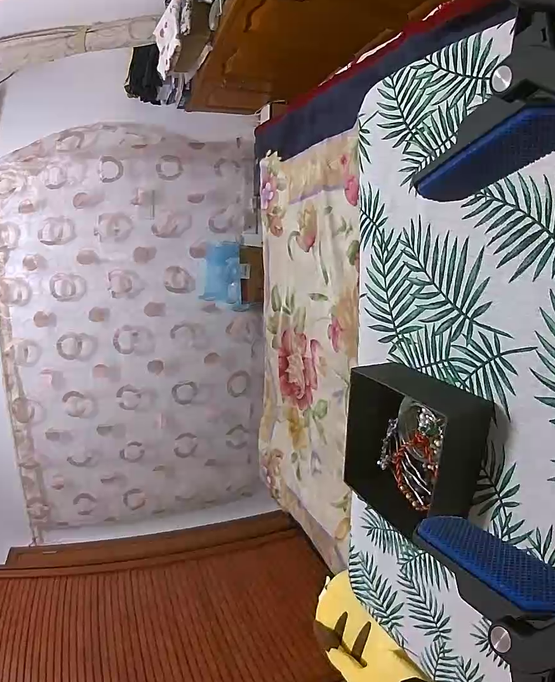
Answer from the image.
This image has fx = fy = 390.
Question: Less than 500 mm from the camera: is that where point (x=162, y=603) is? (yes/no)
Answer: No

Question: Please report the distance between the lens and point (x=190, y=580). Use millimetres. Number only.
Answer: 1146

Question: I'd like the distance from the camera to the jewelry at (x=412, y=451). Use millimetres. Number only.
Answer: 332

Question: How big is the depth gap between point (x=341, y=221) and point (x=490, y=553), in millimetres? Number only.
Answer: 903

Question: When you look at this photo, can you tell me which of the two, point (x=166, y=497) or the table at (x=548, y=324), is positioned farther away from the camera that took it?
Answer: point (x=166, y=497)

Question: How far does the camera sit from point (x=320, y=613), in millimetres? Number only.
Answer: 721

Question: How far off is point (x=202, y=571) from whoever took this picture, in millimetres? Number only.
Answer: 1197

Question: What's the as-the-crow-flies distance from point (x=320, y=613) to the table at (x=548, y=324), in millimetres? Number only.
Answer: 806

